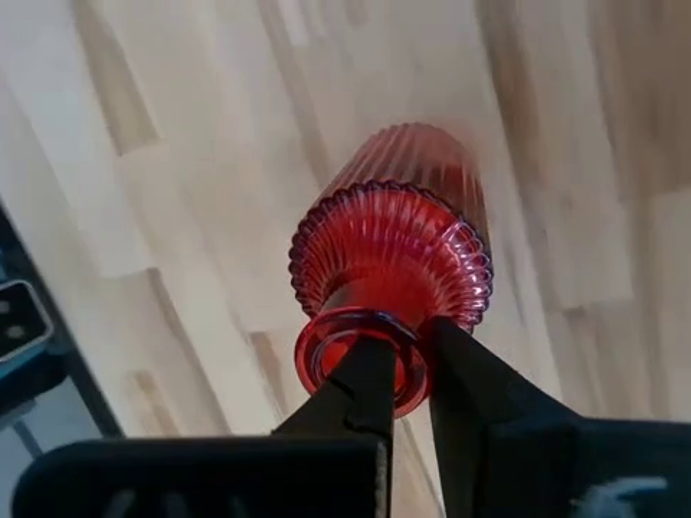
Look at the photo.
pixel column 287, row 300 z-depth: 11 in
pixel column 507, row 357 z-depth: 10 in
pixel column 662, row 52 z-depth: 8 in
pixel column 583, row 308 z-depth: 9 in
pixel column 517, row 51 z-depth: 8 in
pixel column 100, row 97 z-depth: 11 in
